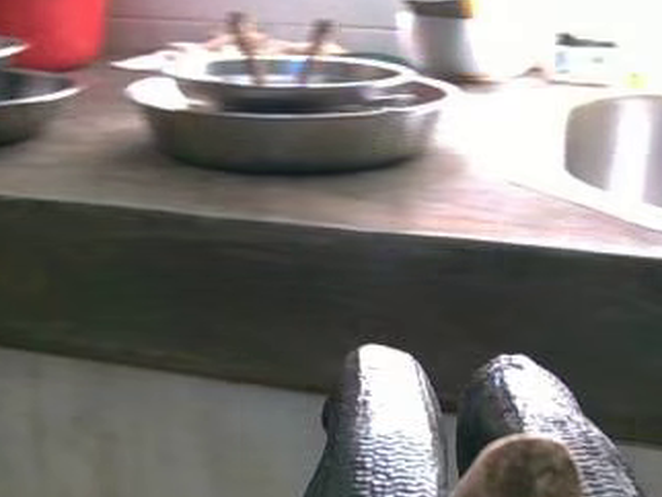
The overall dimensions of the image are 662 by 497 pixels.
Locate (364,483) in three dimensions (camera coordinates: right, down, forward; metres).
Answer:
(0.003, 0.020, 0.069)

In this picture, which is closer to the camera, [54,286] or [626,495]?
[626,495]

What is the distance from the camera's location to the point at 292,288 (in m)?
0.363

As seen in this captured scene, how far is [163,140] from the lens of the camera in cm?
45.9

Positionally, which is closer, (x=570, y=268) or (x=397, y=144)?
(x=570, y=268)

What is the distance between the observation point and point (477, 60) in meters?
0.745

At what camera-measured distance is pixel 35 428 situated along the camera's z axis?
46.6 centimetres

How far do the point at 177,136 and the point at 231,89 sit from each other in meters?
0.042

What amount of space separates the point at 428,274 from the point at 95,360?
0.182 meters

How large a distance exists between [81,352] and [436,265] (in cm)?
19.0

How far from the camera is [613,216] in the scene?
36.6 centimetres

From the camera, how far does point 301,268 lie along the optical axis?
358mm

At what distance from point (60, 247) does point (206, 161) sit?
8.9 centimetres

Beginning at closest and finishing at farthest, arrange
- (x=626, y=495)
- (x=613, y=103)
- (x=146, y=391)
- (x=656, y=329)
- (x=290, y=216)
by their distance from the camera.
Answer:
(x=626, y=495) → (x=656, y=329) → (x=290, y=216) → (x=146, y=391) → (x=613, y=103)

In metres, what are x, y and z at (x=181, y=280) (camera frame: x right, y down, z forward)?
(-0.067, 0.015, 0.379)

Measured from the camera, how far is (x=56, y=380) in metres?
0.447

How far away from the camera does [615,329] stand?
323 mm

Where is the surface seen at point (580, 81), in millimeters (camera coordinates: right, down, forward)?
(226, -151, 758)

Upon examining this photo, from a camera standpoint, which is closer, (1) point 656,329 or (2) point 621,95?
(1) point 656,329

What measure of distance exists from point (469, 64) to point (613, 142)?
146mm

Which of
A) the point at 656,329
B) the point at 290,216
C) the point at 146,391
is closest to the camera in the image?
the point at 656,329

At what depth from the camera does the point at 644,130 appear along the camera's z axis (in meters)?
0.724

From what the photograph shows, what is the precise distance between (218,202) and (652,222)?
19.3 cm
